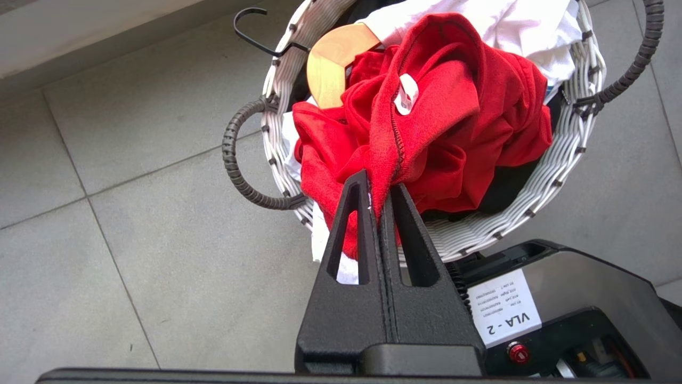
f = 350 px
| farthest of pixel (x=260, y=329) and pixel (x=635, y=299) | pixel (x=260, y=329) |
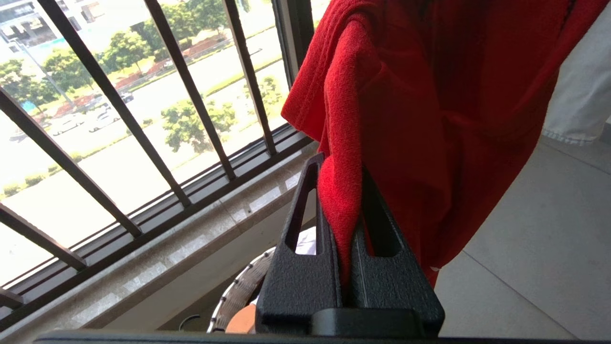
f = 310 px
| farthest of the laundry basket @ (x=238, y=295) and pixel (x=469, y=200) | laundry basket @ (x=238, y=295) |
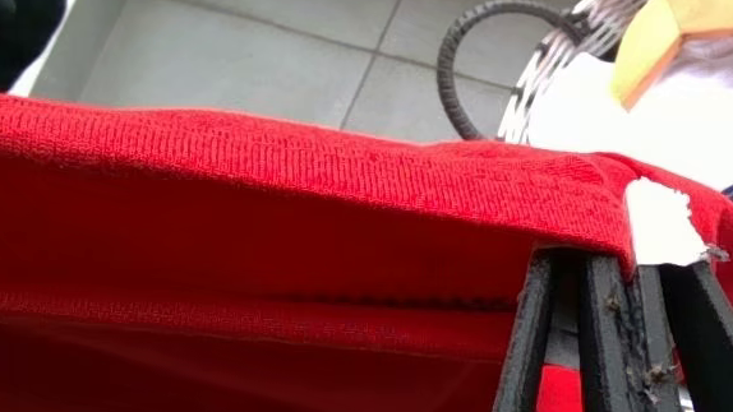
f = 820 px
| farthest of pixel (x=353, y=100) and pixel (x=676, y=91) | pixel (x=353, y=100) |
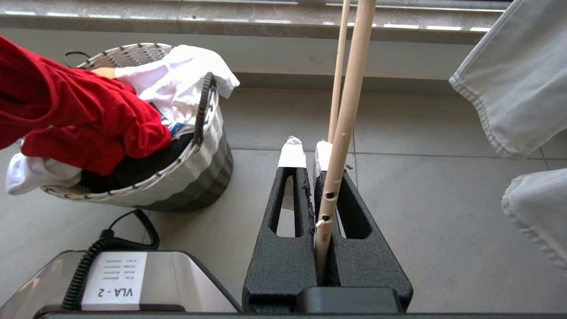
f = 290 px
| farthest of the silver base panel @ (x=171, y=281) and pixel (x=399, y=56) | pixel (x=399, y=56) |
